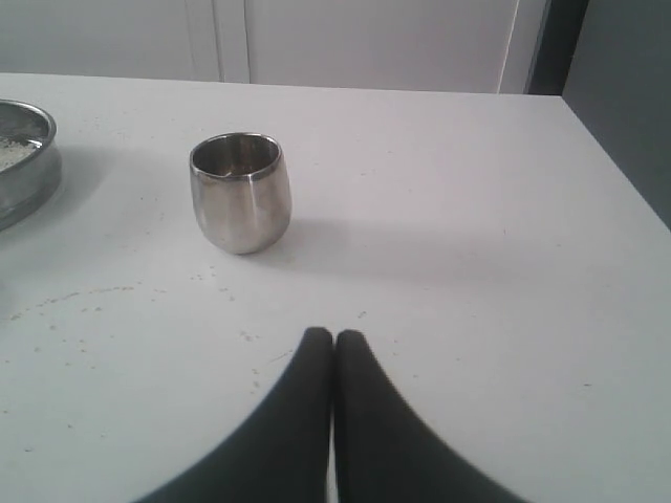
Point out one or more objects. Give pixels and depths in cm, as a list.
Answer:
- steel cup (239, 194): 36.3 cm

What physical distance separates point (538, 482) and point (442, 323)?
11.3 cm

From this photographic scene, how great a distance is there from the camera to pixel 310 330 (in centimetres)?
34.3

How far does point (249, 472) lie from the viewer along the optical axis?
64 mm

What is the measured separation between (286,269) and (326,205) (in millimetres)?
95

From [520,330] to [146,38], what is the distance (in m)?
1.035

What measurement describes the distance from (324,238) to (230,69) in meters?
0.820

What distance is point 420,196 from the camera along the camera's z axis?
484 mm

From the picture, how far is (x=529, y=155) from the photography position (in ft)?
1.819

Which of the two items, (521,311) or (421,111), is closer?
(521,311)

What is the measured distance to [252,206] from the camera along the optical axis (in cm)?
37.1

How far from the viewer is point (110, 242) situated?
0.420 metres

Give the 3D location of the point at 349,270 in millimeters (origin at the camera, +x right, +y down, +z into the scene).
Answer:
(12, 32, 395)

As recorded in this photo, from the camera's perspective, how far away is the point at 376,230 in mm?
440

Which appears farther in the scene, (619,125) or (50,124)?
(619,125)

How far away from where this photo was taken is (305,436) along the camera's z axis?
7.4 cm

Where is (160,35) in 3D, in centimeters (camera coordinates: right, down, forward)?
(-36.6, -41.0, 109.8)

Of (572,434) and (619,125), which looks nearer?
(572,434)
